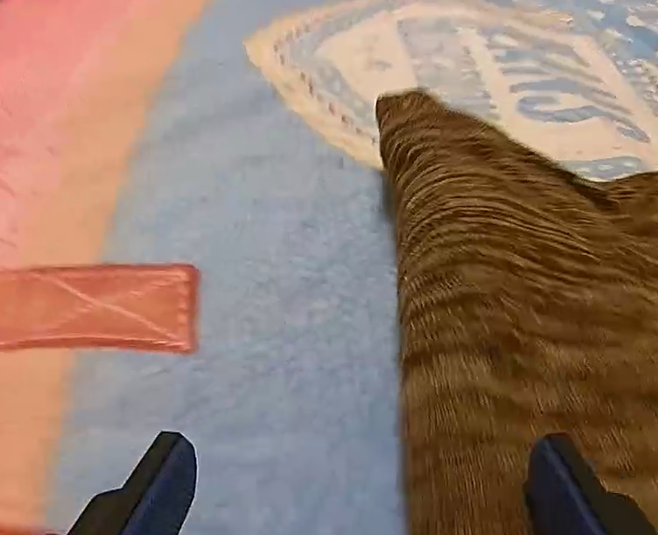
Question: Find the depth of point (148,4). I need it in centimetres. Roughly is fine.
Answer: around 45 centimetres

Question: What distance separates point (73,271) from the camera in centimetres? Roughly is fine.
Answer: around 22 centimetres

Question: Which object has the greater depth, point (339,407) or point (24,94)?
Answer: point (24,94)

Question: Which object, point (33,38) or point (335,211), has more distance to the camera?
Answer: point (33,38)

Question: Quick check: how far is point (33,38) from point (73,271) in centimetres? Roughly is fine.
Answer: around 33 centimetres

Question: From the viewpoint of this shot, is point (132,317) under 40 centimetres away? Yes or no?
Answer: yes

